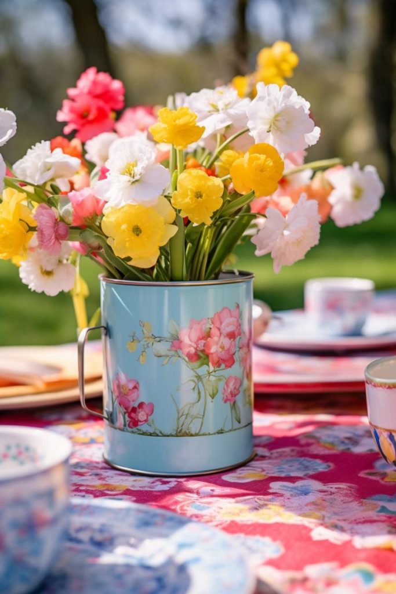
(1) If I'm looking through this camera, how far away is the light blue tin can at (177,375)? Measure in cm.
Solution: Roughly 99.7 centimeters.
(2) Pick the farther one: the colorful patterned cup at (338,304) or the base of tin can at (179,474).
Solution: The colorful patterned cup.
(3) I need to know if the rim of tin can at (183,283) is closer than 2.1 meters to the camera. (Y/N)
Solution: Y.
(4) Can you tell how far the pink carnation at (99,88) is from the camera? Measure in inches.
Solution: Roughly 43.8 inches.
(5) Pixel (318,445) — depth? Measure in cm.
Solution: Roughly 107.2 centimeters.
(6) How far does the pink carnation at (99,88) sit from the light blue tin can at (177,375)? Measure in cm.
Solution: Roughly 28.9 centimeters.
